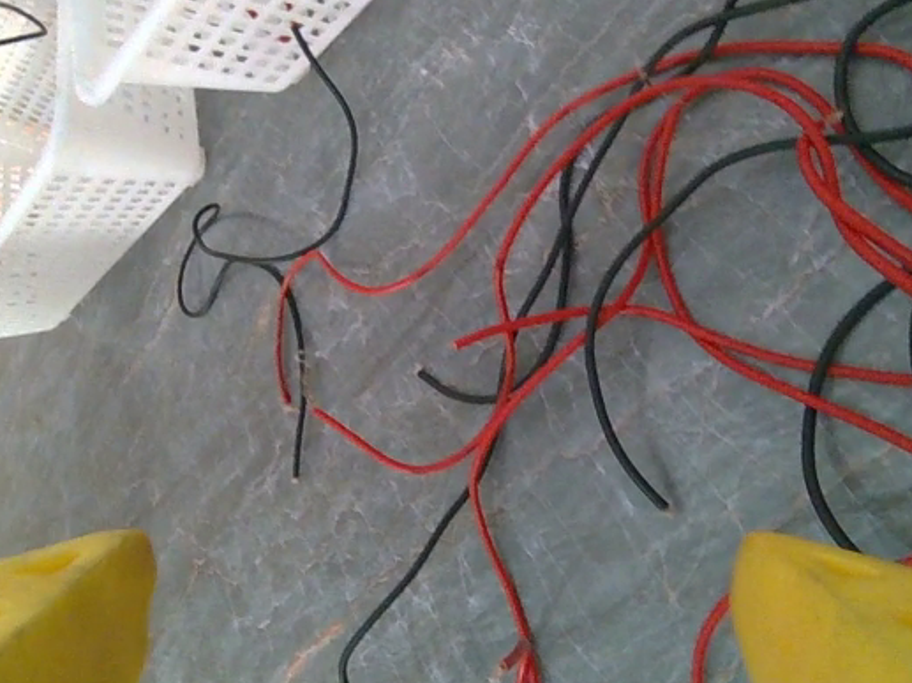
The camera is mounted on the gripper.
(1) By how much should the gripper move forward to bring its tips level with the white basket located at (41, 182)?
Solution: 29.6 centimetres
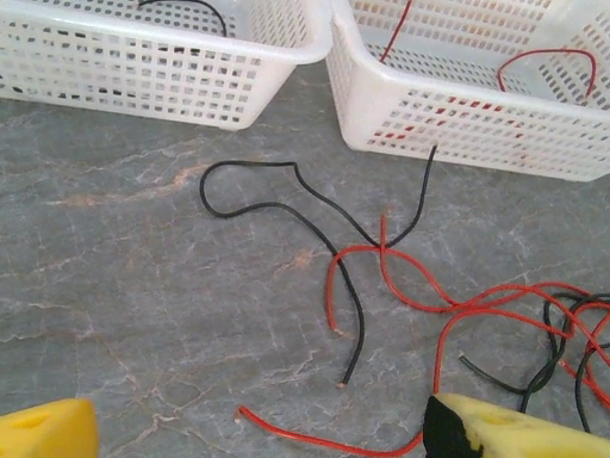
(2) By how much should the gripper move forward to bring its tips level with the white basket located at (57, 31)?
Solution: 24.5 centimetres
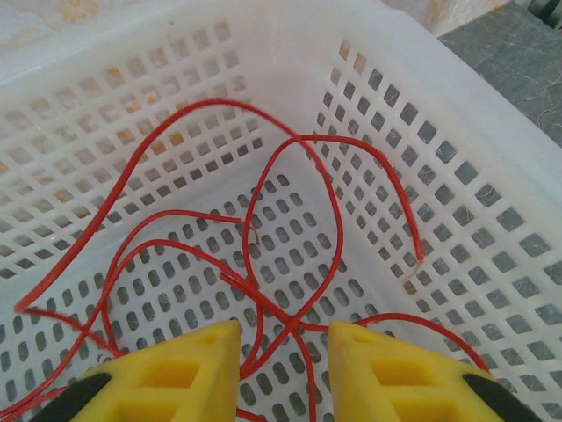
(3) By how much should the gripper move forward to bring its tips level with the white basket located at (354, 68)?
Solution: 8.8 centimetres
